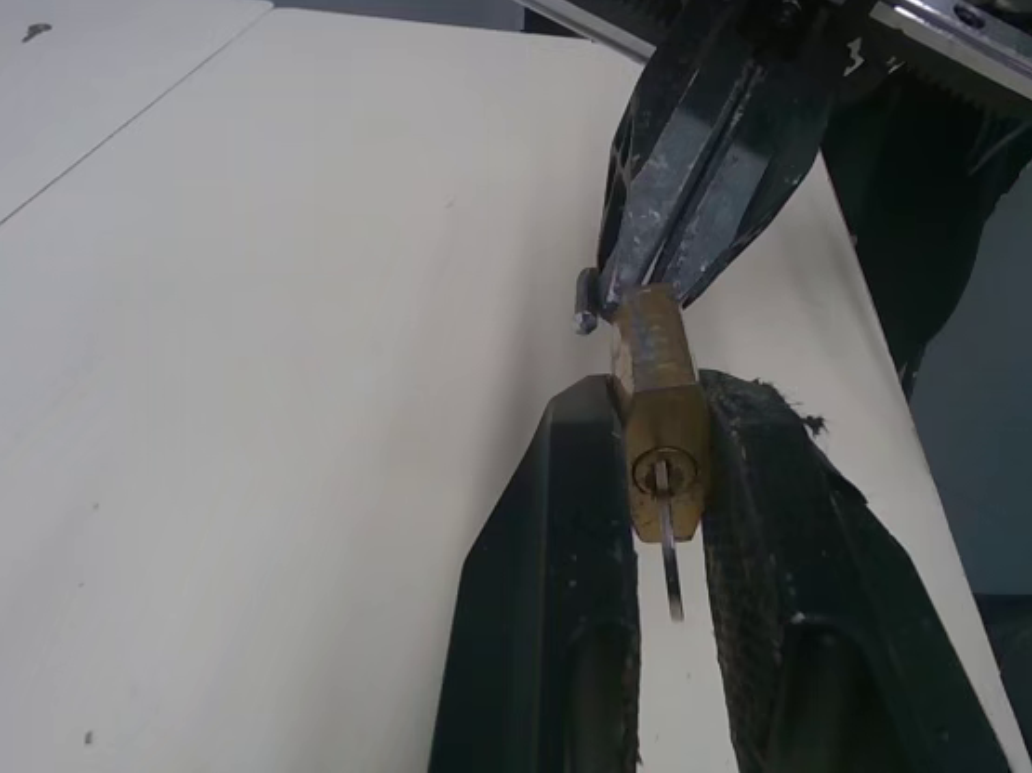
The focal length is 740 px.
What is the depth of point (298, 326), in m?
0.27
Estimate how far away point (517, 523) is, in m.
0.07
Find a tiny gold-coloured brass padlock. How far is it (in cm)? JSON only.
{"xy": [659, 411], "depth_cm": 8.6}
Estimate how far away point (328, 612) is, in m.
0.19
